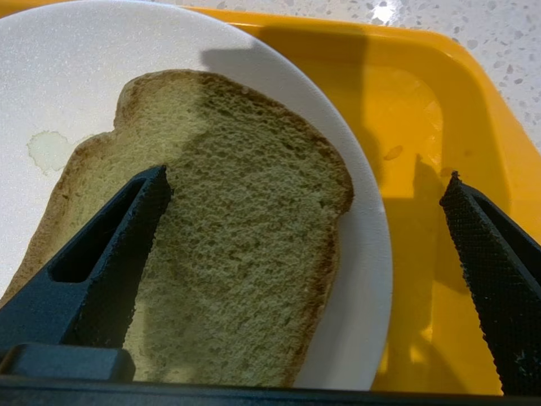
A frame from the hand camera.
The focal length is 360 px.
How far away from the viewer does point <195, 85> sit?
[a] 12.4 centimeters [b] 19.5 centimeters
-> a
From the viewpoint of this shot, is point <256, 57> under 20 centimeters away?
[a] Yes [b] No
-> a
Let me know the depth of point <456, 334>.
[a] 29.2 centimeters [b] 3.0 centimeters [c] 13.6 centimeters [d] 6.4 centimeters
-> c
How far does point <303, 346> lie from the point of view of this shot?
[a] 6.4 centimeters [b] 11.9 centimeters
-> b
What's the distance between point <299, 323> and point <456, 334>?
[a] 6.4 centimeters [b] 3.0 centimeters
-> a
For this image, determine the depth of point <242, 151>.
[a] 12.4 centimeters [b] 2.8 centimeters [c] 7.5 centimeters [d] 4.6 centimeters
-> a
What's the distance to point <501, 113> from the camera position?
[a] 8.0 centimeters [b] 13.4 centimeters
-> b
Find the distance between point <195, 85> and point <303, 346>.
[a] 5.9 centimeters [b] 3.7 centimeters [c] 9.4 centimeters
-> c
